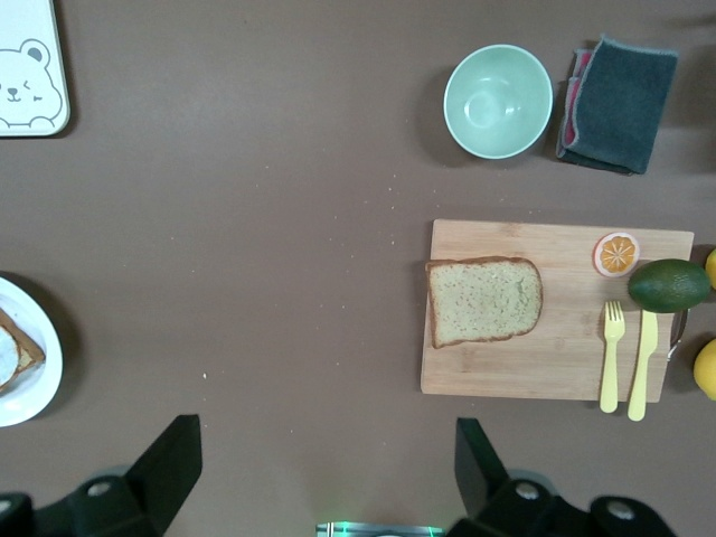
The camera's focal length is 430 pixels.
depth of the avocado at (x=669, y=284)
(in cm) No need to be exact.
50 centimetres, roughly.
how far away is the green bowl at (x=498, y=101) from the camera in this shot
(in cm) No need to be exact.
Around 51 centimetres.
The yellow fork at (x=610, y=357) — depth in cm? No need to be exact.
The depth is 57 centimetres.
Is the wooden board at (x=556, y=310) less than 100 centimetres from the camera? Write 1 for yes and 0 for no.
1
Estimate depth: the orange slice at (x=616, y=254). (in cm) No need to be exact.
54 centimetres, roughly.
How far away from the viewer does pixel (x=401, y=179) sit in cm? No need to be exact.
It's roughly 55 centimetres from the lens.
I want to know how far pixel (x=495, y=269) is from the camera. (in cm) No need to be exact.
54 centimetres.
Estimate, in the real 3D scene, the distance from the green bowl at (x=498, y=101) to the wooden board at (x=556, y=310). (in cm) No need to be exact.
Straight line: 27 centimetres.
